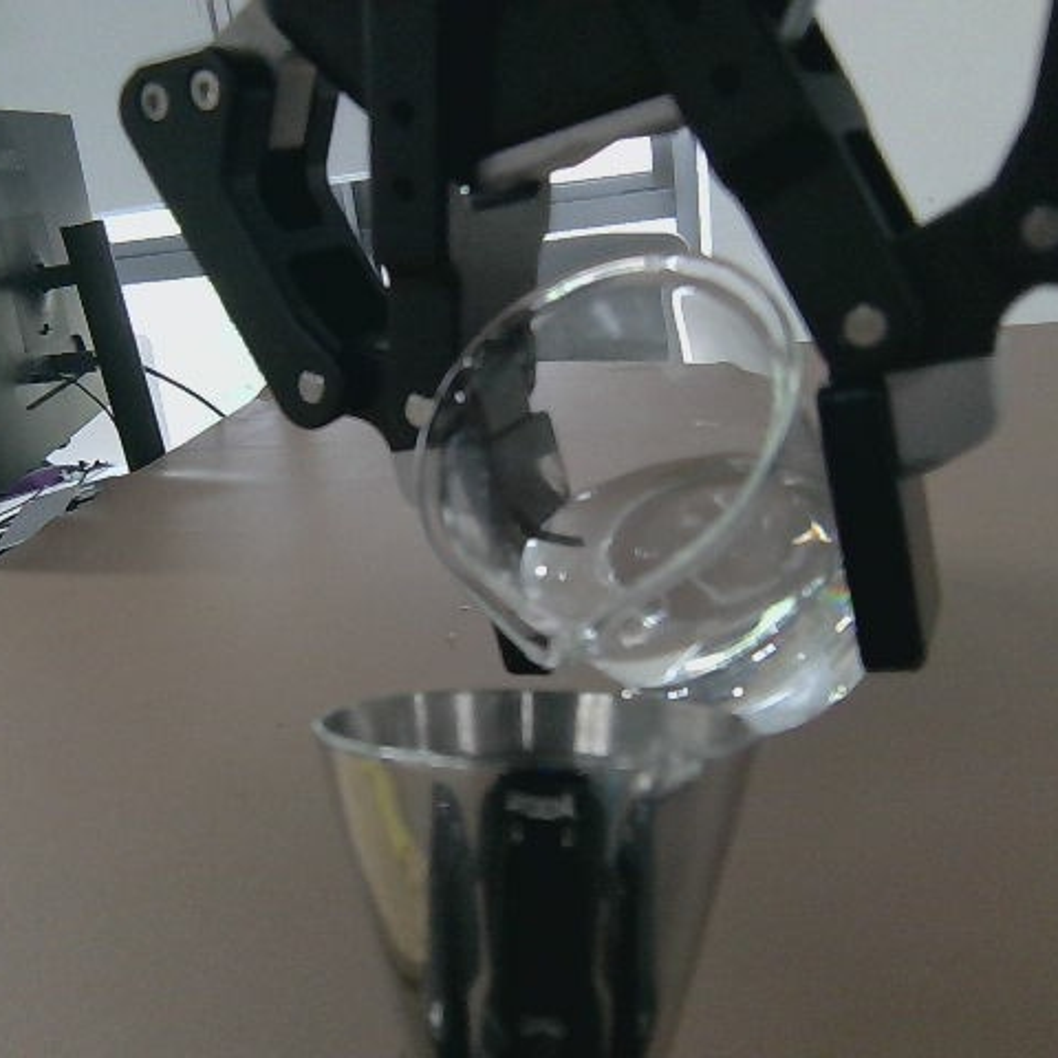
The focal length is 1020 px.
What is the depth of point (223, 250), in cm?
16.4
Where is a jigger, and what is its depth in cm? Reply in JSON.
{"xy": [536, 832], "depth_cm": 12.1}
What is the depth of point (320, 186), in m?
0.164
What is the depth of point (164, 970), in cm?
36.1
